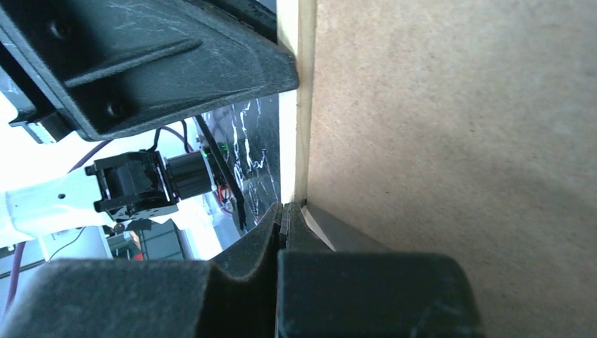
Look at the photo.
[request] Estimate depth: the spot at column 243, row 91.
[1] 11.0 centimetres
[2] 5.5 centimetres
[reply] 1
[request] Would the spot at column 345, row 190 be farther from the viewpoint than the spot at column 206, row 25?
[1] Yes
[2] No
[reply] 1
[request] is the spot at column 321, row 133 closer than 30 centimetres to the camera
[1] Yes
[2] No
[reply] 1
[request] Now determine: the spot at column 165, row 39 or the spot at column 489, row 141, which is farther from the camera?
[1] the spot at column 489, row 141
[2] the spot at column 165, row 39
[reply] 2
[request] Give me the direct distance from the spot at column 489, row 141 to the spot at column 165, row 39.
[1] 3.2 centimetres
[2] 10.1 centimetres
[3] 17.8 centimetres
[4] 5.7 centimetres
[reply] 2
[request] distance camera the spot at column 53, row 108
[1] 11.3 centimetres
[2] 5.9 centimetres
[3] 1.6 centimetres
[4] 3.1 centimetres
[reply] 1
